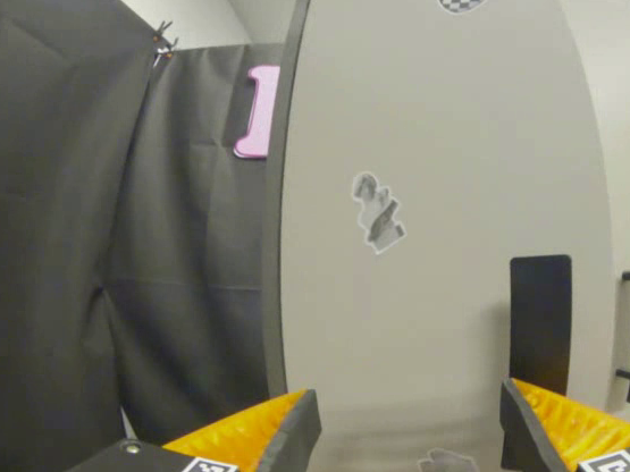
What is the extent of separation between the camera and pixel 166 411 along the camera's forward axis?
2.313 feet

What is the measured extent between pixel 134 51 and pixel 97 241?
0.56 meters

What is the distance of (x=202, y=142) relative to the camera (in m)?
0.79

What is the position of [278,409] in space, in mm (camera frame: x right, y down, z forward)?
(-19, 80, 133)

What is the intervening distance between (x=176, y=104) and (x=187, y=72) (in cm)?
10.9

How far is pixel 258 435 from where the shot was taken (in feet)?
0.37

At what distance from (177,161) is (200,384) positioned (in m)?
0.55

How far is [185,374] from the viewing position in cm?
71.1

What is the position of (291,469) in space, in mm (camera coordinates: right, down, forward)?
(-15, 94, 105)

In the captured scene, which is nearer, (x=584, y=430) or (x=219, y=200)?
(x=584, y=430)

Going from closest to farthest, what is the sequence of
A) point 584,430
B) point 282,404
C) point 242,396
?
point 584,430, point 282,404, point 242,396

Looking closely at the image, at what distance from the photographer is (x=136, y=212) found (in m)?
0.73

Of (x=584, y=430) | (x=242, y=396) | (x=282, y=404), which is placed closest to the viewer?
(x=584, y=430)

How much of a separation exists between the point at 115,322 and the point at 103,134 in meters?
0.46

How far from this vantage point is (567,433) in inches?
3.27

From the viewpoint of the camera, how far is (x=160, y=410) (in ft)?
2.32

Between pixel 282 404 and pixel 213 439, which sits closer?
pixel 213 439

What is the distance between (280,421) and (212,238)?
2.186 ft

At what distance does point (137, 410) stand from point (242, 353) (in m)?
0.32

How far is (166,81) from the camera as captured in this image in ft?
2.54

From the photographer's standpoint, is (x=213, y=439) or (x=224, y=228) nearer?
(x=213, y=439)

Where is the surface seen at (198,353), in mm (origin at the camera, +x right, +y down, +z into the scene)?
(-261, 281, 717)

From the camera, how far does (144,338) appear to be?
708mm
